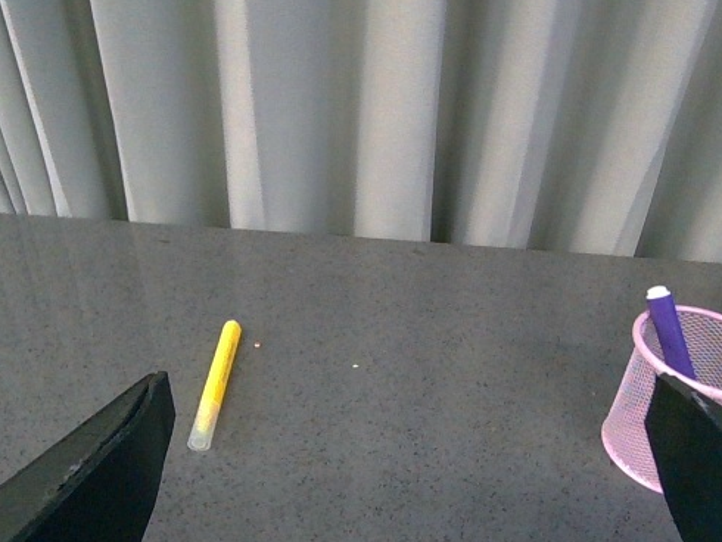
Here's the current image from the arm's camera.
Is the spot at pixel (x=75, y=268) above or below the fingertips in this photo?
Above

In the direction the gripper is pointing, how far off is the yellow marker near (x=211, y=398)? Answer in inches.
About 9.7 inches

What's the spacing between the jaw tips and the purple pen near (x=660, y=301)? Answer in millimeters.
About 334 millimeters

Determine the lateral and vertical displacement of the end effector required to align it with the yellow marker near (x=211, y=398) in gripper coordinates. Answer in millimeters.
109 millimeters left and 221 millimeters down

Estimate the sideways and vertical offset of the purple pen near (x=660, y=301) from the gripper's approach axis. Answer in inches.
7.5 inches right and 5.3 inches down

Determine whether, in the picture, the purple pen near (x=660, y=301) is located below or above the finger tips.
Above

